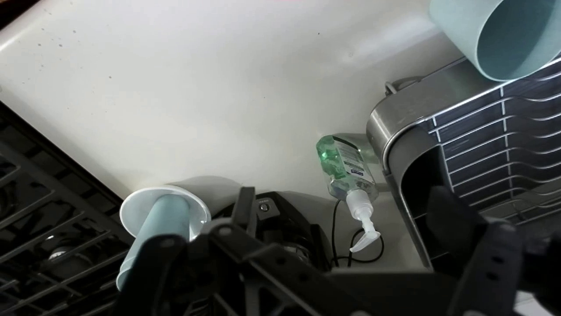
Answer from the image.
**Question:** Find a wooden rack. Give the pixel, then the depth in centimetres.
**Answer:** no wooden rack visible

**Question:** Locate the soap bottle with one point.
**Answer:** (x=346, y=165)

